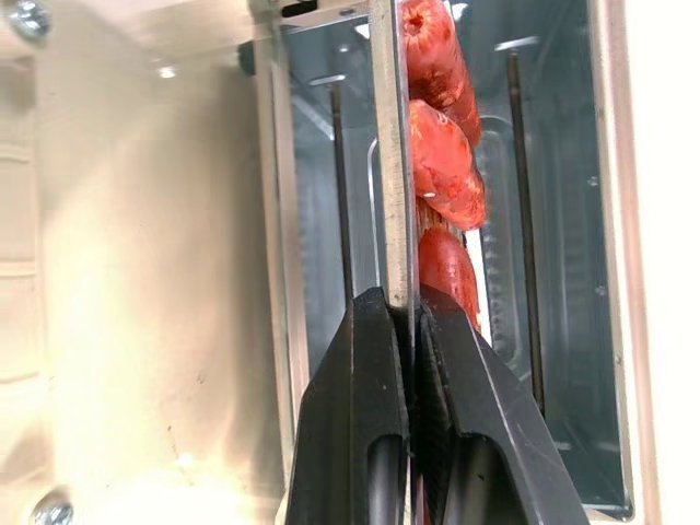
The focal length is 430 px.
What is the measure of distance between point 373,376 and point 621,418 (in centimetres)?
13.8

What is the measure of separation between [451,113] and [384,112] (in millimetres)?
59

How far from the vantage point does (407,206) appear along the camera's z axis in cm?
7.8

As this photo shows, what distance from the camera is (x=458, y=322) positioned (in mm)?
74

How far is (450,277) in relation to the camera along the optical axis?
0.095 meters

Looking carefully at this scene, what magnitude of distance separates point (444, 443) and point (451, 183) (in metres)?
0.069

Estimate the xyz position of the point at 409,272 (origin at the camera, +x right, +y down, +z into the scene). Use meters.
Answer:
(0.012, 0.002, 0.077)

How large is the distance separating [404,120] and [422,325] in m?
0.038

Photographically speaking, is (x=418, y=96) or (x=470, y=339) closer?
(x=470, y=339)

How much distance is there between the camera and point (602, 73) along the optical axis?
14.7 cm

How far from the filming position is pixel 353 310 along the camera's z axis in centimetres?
7.9

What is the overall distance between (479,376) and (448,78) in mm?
90

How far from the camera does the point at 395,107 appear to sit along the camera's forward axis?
0.080 meters

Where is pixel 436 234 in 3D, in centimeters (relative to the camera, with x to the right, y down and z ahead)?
(2.3, -0.7, 10.7)

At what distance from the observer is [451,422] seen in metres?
0.058

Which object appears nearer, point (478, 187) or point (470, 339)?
point (470, 339)

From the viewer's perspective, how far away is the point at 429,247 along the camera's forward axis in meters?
0.103

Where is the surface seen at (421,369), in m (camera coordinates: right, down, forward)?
(0.013, 0.017, 0.071)

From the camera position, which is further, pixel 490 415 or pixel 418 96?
pixel 418 96

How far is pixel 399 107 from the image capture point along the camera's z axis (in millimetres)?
80

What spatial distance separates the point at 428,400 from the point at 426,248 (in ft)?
0.144
